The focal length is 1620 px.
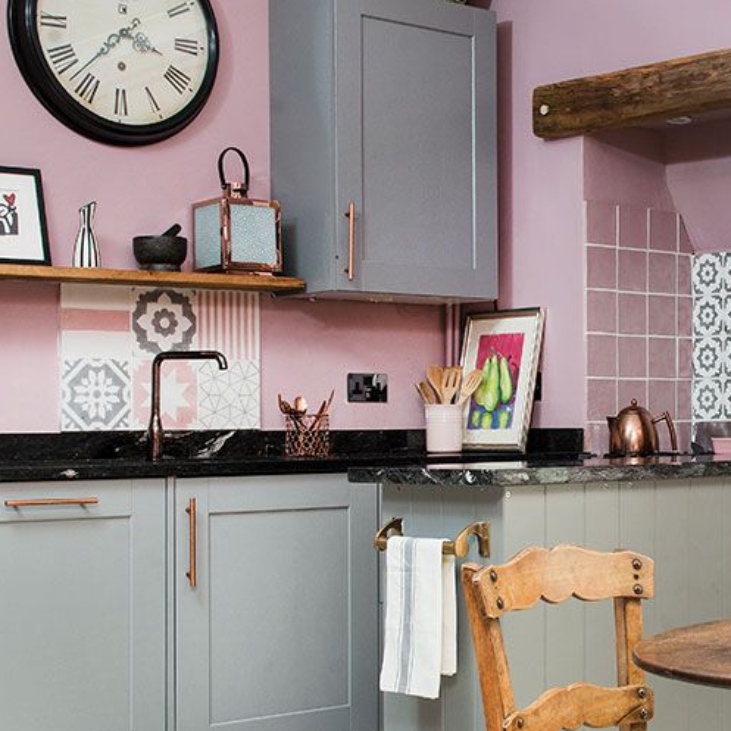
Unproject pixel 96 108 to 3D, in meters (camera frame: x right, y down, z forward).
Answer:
(-0.77, -0.73, 4.70)

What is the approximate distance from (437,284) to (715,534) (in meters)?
1.86

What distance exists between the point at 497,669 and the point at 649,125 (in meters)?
3.27

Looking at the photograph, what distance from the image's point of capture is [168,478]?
13.5 ft

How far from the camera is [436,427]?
17.2ft

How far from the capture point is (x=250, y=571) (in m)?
4.23

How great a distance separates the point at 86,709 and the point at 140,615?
0.27 metres

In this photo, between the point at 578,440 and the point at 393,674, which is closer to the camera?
the point at 393,674

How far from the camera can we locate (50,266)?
448 centimetres

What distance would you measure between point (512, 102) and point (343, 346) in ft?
3.31

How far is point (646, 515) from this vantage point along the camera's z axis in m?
3.30

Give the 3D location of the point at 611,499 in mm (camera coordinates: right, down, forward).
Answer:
(492, 268, 3221)

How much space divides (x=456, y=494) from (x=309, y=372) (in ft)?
6.92

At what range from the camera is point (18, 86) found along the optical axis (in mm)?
4582

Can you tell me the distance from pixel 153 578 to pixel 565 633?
1.32 meters

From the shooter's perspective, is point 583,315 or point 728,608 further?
point 583,315

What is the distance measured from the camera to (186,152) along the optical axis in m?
4.93

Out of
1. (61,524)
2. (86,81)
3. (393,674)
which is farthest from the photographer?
(86,81)

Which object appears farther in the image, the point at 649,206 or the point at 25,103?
the point at 649,206

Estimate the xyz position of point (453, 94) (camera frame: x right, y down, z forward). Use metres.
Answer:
(0.28, -0.85, 5.19)

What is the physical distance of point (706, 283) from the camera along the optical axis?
547 cm

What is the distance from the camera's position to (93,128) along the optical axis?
15.4 feet

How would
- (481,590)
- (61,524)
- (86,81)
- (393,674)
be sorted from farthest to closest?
(86,81), (61,524), (393,674), (481,590)
